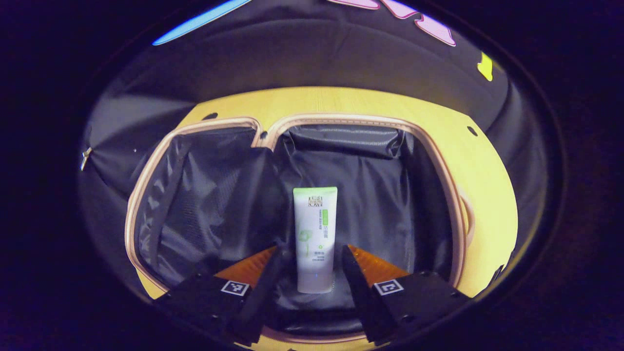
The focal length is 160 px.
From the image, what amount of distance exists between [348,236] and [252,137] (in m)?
0.196

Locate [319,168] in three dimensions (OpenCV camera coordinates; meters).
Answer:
(0.012, -0.015, 0.228)

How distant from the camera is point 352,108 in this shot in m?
0.322

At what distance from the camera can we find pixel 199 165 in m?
0.182

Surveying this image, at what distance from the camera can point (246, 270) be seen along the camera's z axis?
0.286ft

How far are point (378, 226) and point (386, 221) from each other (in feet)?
0.048

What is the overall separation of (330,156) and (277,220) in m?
0.135

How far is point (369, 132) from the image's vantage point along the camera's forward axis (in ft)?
0.676

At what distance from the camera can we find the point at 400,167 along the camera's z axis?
0.223 metres

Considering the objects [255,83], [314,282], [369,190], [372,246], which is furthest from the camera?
[255,83]

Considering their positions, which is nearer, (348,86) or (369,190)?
(369,190)

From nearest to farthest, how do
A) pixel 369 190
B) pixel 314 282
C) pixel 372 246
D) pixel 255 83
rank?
pixel 314 282 → pixel 372 246 → pixel 369 190 → pixel 255 83

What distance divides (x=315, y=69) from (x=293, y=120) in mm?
241

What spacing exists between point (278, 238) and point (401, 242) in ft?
0.505

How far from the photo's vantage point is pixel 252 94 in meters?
0.369

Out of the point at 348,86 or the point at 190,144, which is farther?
the point at 348,86

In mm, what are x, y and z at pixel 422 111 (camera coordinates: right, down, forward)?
(330, -226, 337)

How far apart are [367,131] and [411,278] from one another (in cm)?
20.6

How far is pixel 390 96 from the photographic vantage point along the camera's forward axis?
363mm

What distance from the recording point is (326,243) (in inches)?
5.80

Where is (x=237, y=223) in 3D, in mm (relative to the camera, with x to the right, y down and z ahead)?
(-69, 48, 127)

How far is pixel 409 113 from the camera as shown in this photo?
0.325m

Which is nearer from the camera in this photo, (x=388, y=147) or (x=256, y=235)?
(x=256, y=235)
